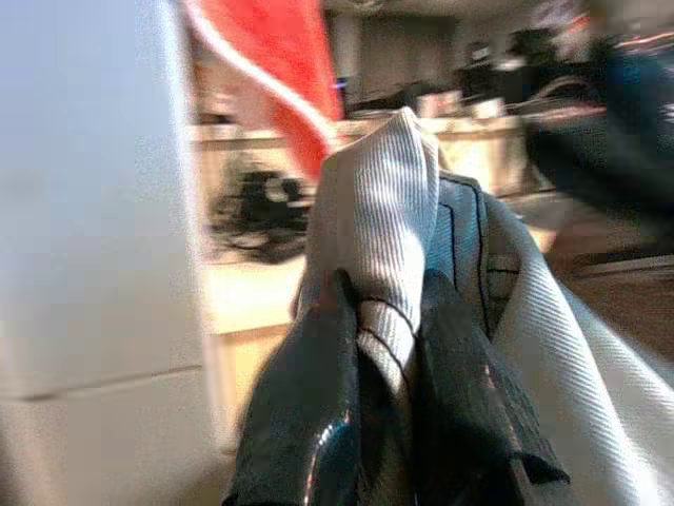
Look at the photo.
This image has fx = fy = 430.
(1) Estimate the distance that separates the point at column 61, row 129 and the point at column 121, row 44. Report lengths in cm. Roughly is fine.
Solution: 5 cm.
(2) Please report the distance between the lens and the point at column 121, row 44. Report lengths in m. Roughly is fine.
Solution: 0.21 m.
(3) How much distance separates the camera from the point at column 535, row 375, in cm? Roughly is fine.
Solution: 8 cm.
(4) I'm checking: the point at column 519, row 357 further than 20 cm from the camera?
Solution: No.
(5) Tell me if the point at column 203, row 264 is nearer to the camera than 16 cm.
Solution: No.
